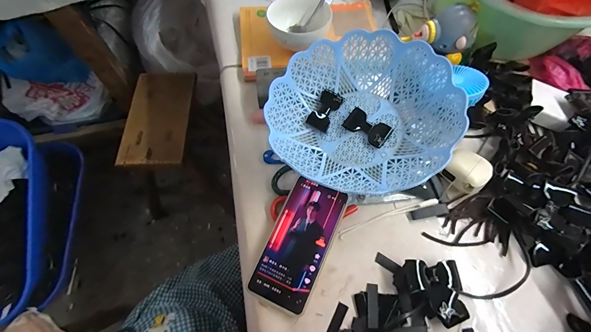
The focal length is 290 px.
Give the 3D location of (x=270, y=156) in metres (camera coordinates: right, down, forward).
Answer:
(-0.037, -0.015, 0.429)

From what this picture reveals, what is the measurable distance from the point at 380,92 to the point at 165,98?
2.041 ft

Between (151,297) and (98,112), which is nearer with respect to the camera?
(151,297)

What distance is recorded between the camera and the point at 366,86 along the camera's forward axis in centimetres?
44.5

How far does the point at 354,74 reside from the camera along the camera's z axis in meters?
0.445

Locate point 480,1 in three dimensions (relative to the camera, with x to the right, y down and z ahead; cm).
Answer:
(26.8, -23.9, 41.8)

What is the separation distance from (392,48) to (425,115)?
10.8cm

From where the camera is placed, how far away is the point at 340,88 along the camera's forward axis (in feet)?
1.471

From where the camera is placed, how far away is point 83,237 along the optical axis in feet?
3.551

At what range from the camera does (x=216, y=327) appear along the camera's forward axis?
449mm

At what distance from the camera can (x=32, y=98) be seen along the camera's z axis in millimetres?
1019

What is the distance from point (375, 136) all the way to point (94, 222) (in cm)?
117.0

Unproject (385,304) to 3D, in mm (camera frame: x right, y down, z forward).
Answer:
(107, 165, 343)

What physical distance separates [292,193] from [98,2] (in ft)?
3.823

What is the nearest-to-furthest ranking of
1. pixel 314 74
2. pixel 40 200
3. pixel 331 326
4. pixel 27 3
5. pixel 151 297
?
pixel 331 326
pixel 314 74
pixel 151 297
pixel 27 3
pixel 40 200

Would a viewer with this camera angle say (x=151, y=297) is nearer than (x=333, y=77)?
No

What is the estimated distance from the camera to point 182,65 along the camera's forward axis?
87.7 centimetres

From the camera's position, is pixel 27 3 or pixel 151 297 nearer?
pixel 151 297

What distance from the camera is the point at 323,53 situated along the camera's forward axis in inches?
16.90

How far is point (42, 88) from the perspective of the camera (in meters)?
1.032

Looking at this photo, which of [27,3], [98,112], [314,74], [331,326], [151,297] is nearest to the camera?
[331,326]

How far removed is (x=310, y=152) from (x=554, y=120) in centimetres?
37.0

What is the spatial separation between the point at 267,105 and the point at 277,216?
15.2 centimetres
